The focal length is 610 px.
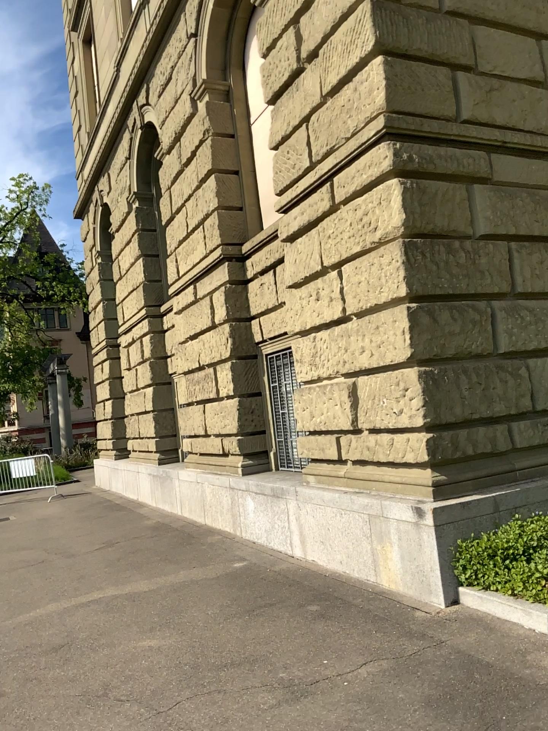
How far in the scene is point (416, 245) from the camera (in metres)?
4.83

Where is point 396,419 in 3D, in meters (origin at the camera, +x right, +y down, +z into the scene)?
(0.97, 0.49, 4.74)

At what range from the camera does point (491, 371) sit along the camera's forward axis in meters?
4.86

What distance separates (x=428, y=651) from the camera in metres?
3.62

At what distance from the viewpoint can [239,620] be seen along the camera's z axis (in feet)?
14.5

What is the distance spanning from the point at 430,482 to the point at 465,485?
10.3 inches

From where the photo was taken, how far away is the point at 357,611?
4.40m

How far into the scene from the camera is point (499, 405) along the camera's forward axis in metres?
4.82

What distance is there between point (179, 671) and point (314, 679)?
2.81 ft

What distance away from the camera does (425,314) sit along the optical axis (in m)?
4.80

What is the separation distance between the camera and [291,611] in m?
4.52

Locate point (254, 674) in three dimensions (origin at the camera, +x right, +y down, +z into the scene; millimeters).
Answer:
(-111, 1880, 3600)

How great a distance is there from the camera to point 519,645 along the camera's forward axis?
361 centimetres

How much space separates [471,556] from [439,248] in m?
2.38

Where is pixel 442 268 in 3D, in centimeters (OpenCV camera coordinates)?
(137, -72, 488)
